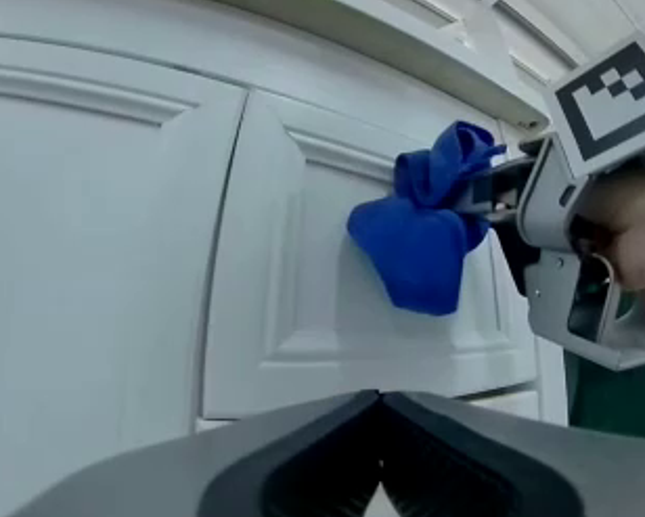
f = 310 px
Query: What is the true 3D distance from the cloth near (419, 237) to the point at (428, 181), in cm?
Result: 4.9
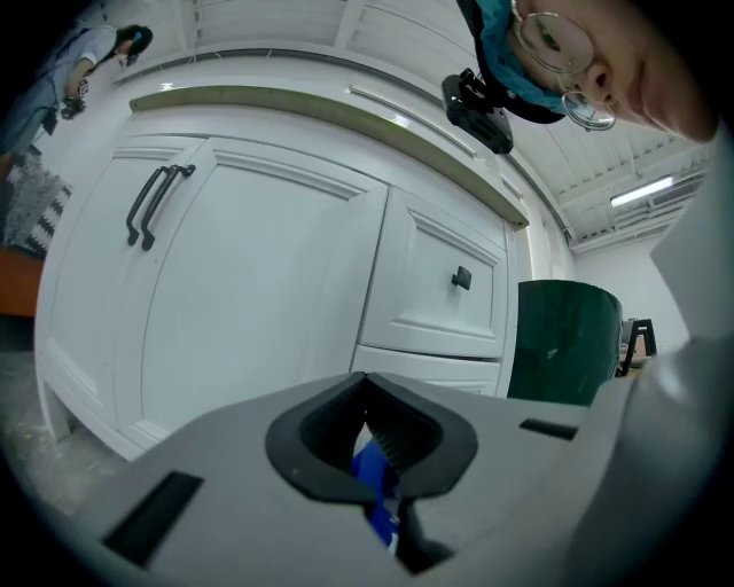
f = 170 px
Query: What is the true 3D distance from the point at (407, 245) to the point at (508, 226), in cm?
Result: 32.8
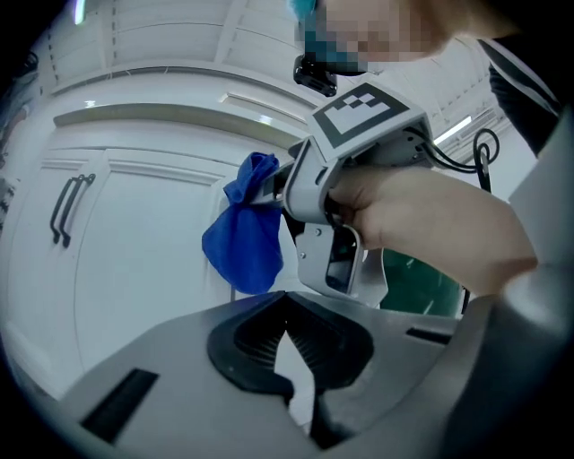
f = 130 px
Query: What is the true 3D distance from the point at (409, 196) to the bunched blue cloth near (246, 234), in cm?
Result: 14.9
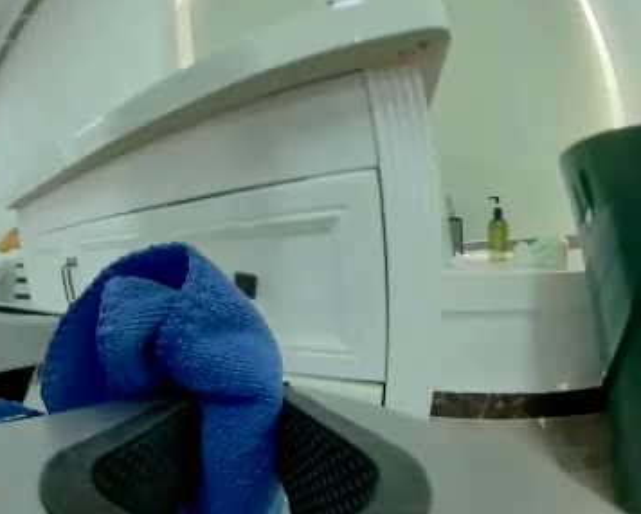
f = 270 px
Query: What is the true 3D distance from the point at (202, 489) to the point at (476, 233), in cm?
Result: 95.4
